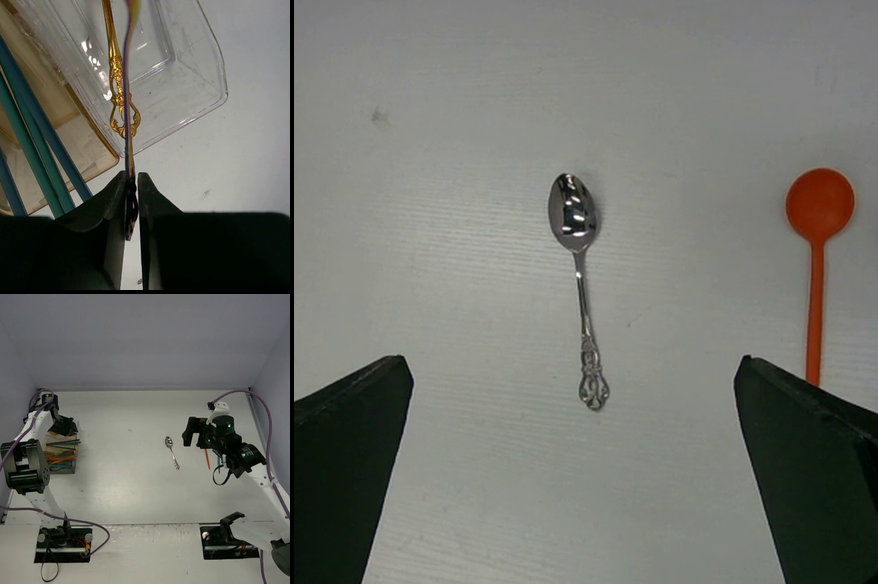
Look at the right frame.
Estimate how far the orange spoon seen at (816, 260) sits to the left or right of the gripper tips. -> In the left-right direction, the orange spoon seen at (816, 260) is displaced from the claw by 6.2 inches to the right.
How much farther forward along the tool axis is the orange spoon seen at (816, 260) than the fingertips? -> The fingertips would come level with the orange spoon seen at (816, 260) after a forward move of 6.4 inches.
Estimate the straight-line distance from the gripper tips to the silver spoon seen at (578, 260). -> Straight-line range from the fingertips to the silver spoon seen at (578, 260): 9.6 inches.
